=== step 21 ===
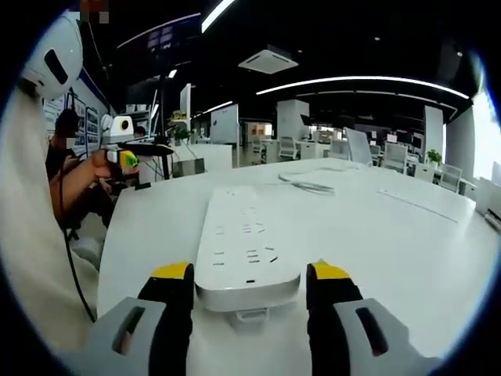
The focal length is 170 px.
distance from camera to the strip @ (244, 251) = 119 mm
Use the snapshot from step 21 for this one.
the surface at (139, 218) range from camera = 228 mm
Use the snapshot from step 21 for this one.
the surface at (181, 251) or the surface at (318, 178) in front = the surface at (181, 251)
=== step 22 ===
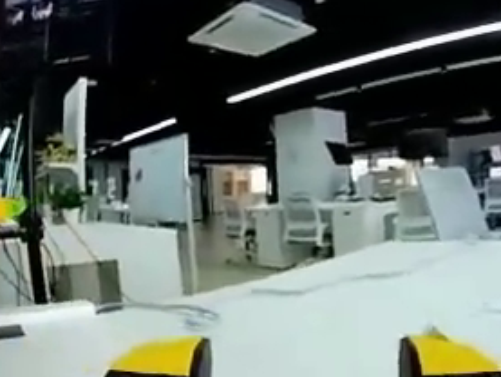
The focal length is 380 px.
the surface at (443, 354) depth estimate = 87 mm
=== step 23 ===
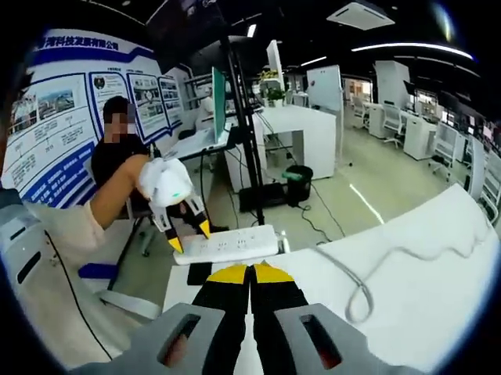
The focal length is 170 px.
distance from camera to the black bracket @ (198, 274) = 283 mm
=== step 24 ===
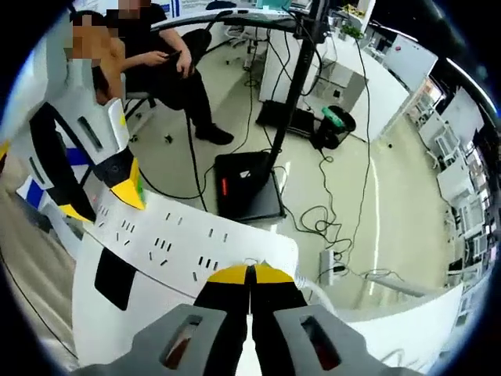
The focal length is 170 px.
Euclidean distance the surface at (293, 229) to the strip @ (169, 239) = 864 mm
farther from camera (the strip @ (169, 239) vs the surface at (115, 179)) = the strip @ (169, 239)
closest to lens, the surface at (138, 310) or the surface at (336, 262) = the surface at (138, 310)
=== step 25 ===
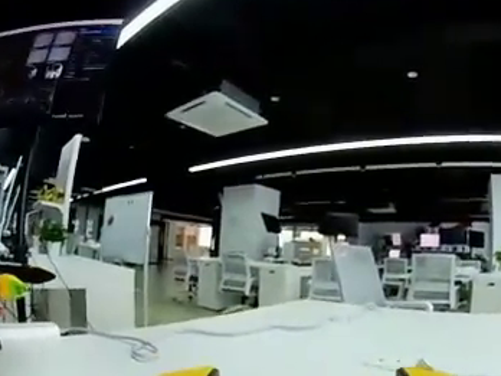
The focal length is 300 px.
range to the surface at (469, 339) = 482 mm
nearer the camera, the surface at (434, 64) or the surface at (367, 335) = the surface at (367, 335)
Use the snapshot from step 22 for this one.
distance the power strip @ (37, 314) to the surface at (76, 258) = 1459 mm
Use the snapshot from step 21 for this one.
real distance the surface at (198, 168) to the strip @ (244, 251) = 2053 mm
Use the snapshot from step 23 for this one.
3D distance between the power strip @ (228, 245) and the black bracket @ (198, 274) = 87 mm
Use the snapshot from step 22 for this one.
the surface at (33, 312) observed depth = 511 mm
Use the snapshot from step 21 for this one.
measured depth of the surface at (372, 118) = 4371 mm
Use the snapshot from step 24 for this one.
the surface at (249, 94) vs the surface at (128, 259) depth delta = 1346 mm
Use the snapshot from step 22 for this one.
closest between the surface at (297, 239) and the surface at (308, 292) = the surface at (308, 292)
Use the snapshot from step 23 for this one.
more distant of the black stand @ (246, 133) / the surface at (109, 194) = the black stand @ (246, 133)
